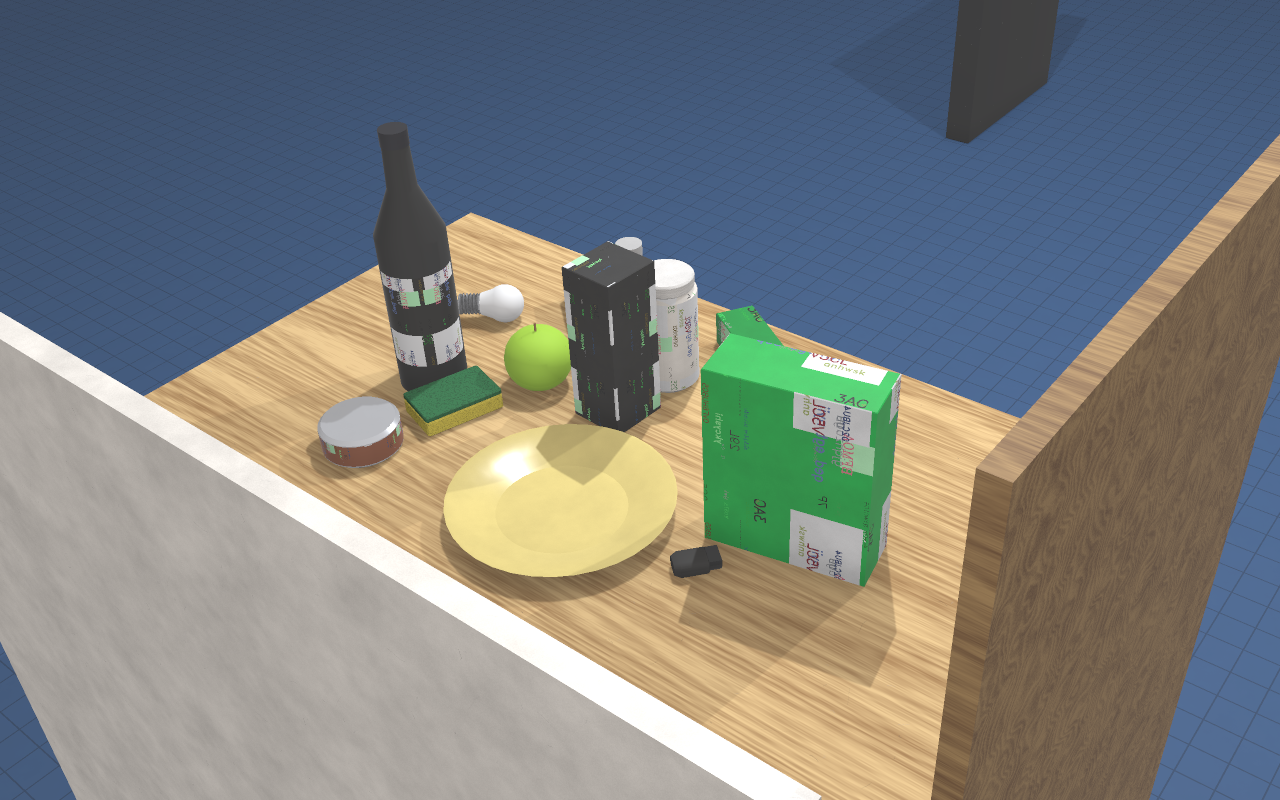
Looking through the camera, the point at x=618, y=495 is about 1.3 m away.
The plate at x=560, y=500 is at a depth of 1.3 m.
The camera sees the bulb at x=493, y=303 at a depth of 1.5 m.
Checking the box at x=798, y=456 against the jar at x=676, y=325, the farther from the camera turns out to be the jar.
The point at x=506, y=555 is at a depth of 1.2 m.
The actual distance between the plate at x=560, y=500 and the jar at x=676, y=325 is close to 0.2 m.
The distance from the camera to the point at x=560, y=426 is 1.3 m.
